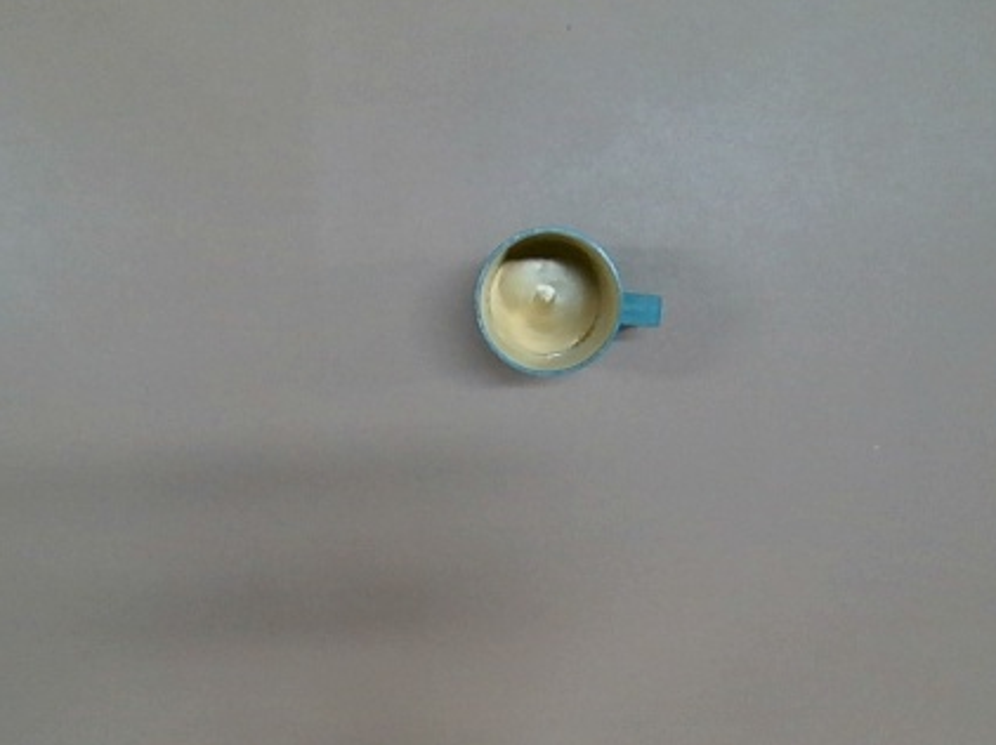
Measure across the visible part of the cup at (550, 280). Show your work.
Real size ≈ 9.1 cm
Endpoints: (524, 233), (594, 359)
Apparent size = √((594 − 524)² + (359 − 233)²) = 144 px
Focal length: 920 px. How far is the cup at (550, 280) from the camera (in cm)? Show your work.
Distance from the camera = focal length × real size / apparent size = 920 × 9.1 / 144 = 58.1 cm
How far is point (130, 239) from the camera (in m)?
0.601
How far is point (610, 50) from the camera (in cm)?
56.5
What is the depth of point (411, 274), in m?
0.599
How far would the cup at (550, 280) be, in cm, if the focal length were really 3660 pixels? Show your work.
Distance from the camera = focal length × real size / apparent size = 3660 × 9.1 / 144 = 231.3 cm
